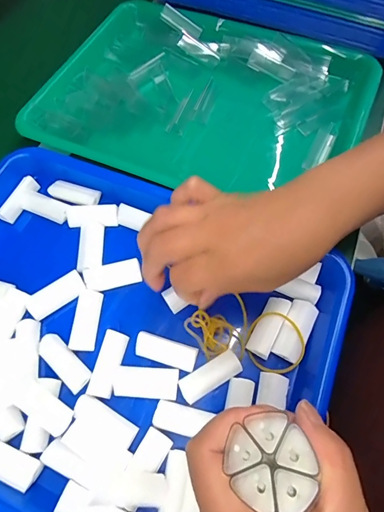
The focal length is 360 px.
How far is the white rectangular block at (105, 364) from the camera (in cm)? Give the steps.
Endpoints: (119, 332), (97, 397)
Physical size ≈ 5.1 cm
Size in pixels = √((119 - 97)² + (397 - 332)²) = 69 px
Distance = focal length · physical size / size in pixels = 360 · 5.1 / 69 = 26.6 cm
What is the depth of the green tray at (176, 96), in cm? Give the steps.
Endpoints: (59, 68), (357, 144)
Physical size ≈ 33.9 cm
Size in pixels = √((357 - 59)² + (144 - 68)²) = 308 px
Distance = focal length · physical size / size in pixels = 360 · 33.9 / 308 = 39.6 cm
